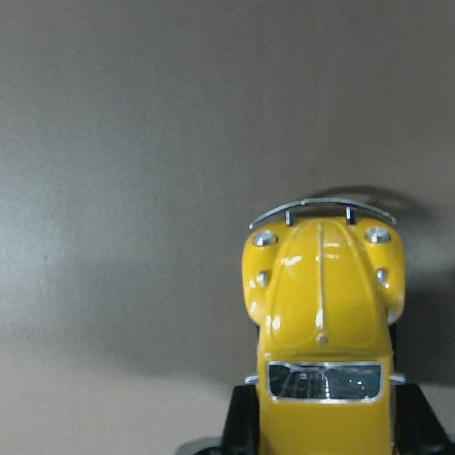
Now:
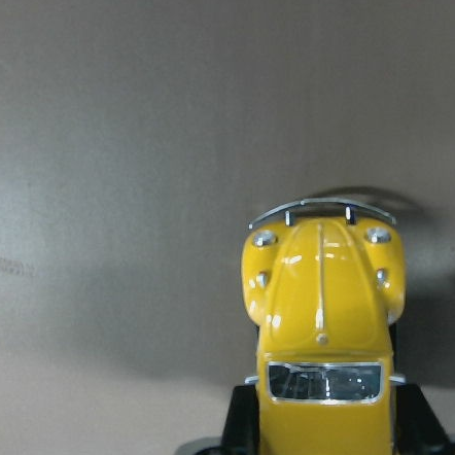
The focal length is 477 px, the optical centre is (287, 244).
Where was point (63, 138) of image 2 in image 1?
[78, 212]
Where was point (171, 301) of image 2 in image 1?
[182, 366]
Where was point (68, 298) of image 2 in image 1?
[82, 362]
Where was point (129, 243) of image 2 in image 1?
[142, 311]
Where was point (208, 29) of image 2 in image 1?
[218, 111]
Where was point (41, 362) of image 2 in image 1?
[56, 423]
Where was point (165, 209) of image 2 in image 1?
[176, 280]
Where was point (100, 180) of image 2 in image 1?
[114, 252]
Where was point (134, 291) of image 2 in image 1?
[146, 357]
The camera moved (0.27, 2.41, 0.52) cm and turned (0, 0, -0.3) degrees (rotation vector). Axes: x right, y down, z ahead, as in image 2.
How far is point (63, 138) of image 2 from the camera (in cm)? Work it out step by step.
In image 1: (78, 212)
Lens distortion: small
Corrected for the turn = (78, 212) rotated by (0, 0, 0.3) degrees = (78, 211)
Shift in y = 211 - 138 = 73 px
Pixels from centre = 211 - 244 = -33 px
Depth = (focal length * move down - pixels from centre * move ahead) / shift = (477 * 2.41 - (-33) * 0.52) / 73 = (1149.57 - (-17.16)) / 73 = 1166.73 / 73 = 16.0 cm
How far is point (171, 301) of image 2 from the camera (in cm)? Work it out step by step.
In image 1: (182, 366)
Lens distortion: small
Corrected for the turn = (182, 366) rotated by (0, 0, 0.3) degrees = (181, 365)
Shift in y = 365 - 301 = 64 px
Pixels from centre = 365 - 244 = 121 px
Depth = (focal length * move down - pixels from centre * move ahead) / shift = (477 * 2.41 - 121 * 0.52) / 64 = (1149.57 - 62.92) / 64 = 1086.65 / 64 = 17.0 cm
